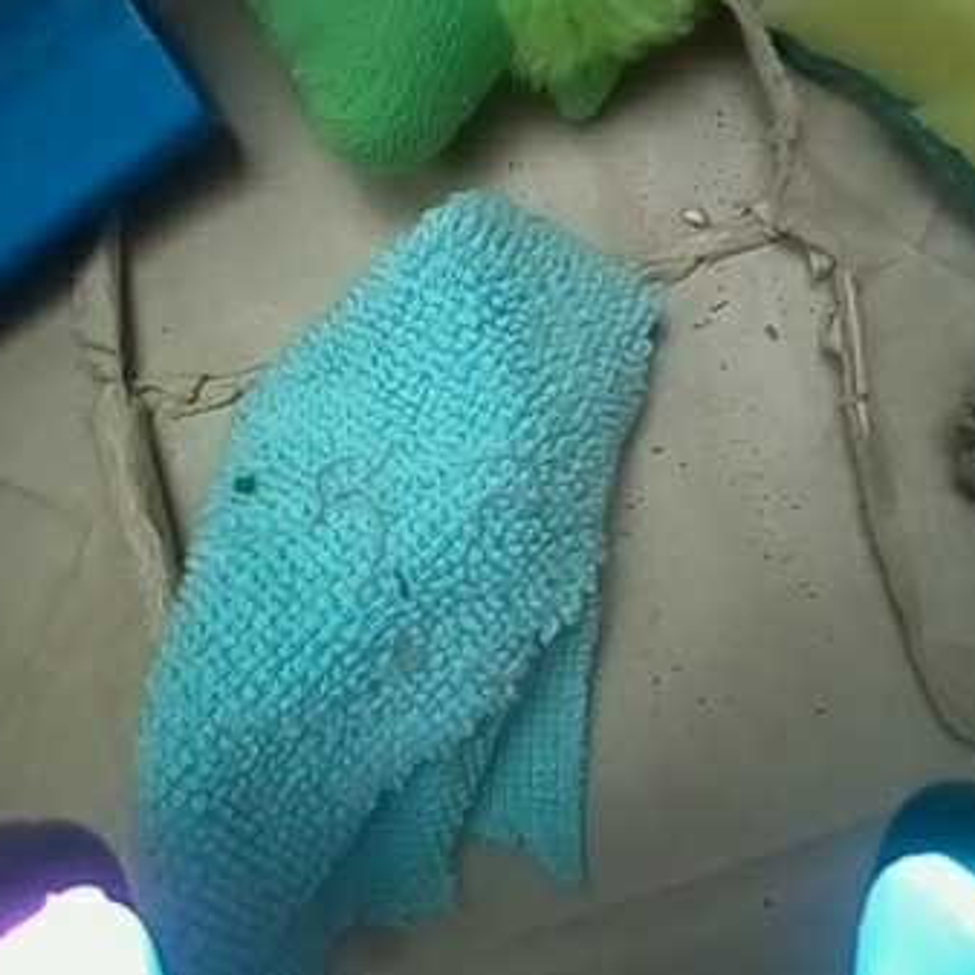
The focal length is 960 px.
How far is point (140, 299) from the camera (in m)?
0.147
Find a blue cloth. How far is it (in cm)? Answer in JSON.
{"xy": [371, 675], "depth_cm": 11.3}
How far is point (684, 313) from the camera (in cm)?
14.2
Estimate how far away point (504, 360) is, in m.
0.119
